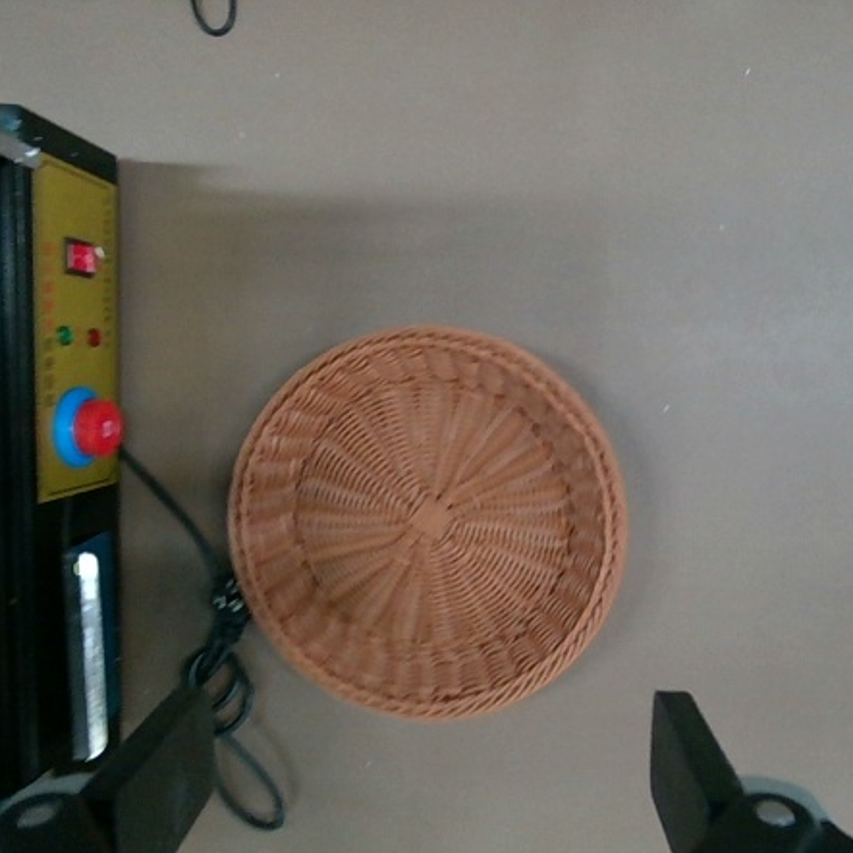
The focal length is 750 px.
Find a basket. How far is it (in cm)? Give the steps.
Pixel: (425, 510)
Opposite edges: (230, 522), (626, 522)
Apparent size = 626 - 230 = 396 px
Real size ≈ 29.0 cm
Depth = focal length × real size / apparent size = 750 × 29.0 / 396 = 54.9 cm
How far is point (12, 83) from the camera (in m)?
0.58
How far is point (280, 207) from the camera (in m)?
0.58
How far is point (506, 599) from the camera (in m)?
0.59
